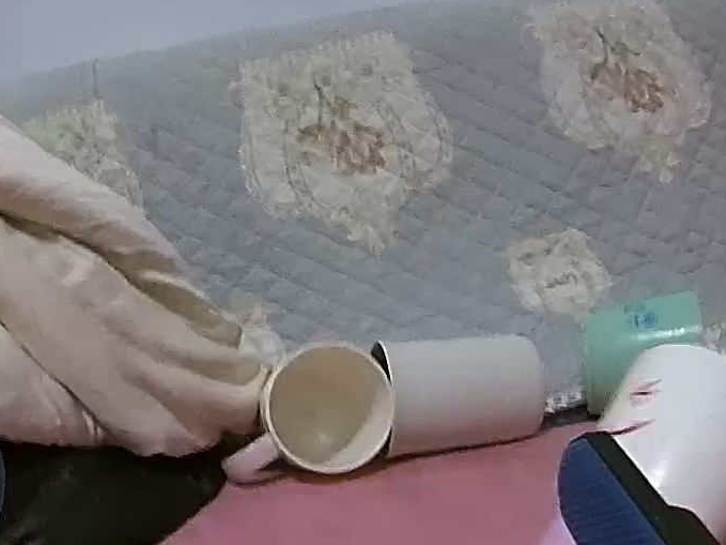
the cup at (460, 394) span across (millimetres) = 71
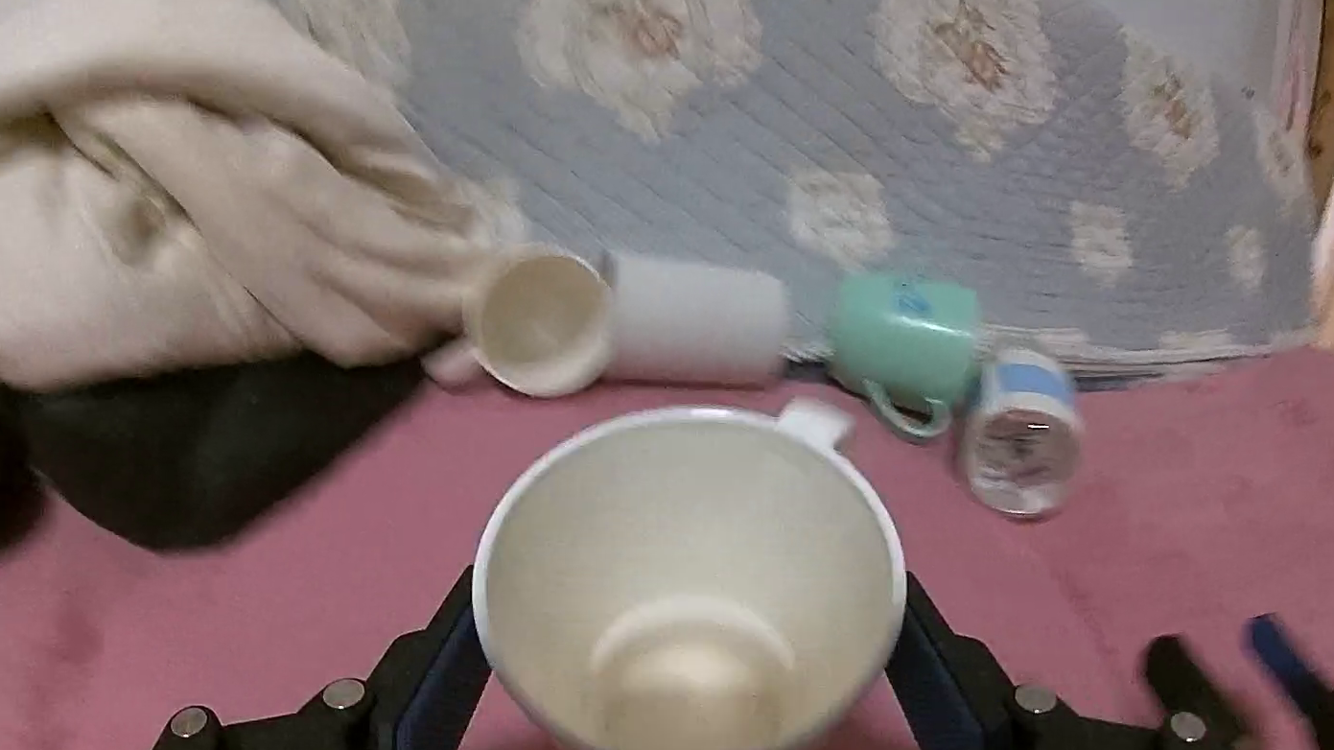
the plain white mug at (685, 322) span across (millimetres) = 71
